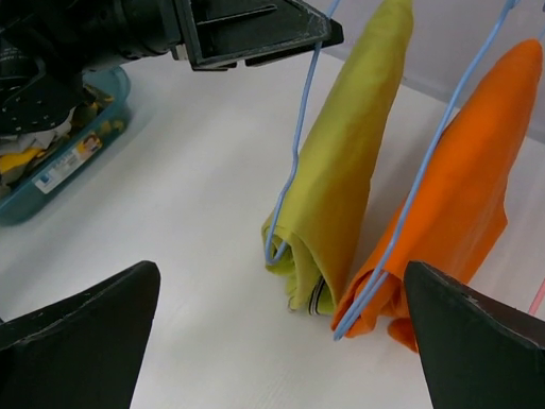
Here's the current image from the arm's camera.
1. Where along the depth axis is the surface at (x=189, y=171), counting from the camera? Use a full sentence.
In this image, the depth of the surface at (x=189, y=171) is roughly 28.2 in.
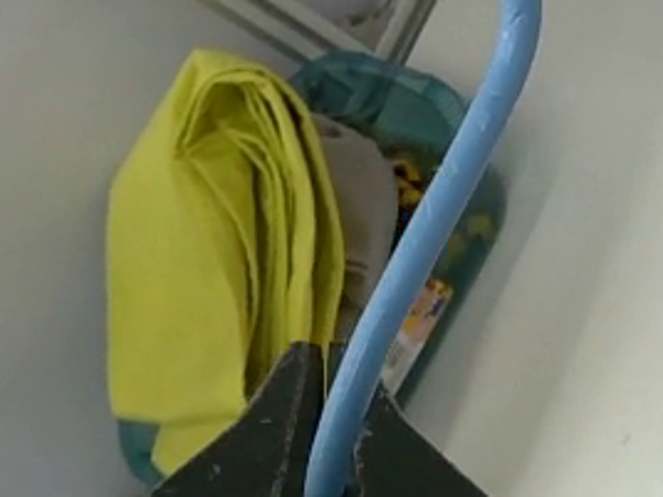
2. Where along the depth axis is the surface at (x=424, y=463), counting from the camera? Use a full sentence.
In this image, the depth of the surface at (x=424, y=463) is roughly 3.8 in.
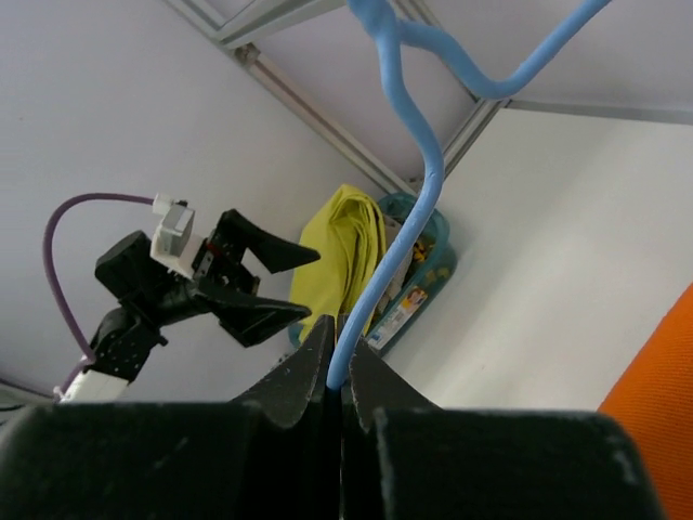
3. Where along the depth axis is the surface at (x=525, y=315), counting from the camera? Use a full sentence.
In this image, the depth of the surface at (x=525, y=315) is roughly 23.3 in.
